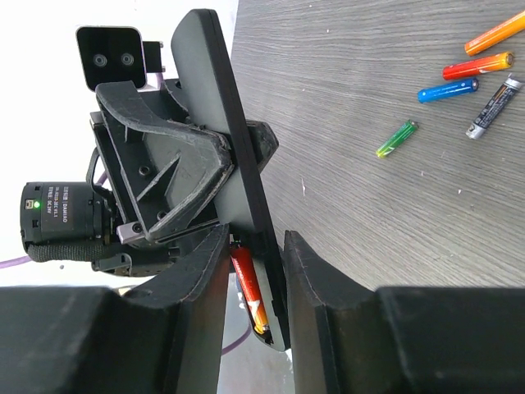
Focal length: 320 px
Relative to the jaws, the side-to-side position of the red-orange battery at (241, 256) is 7 mm left.
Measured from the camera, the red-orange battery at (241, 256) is 146 mm away.
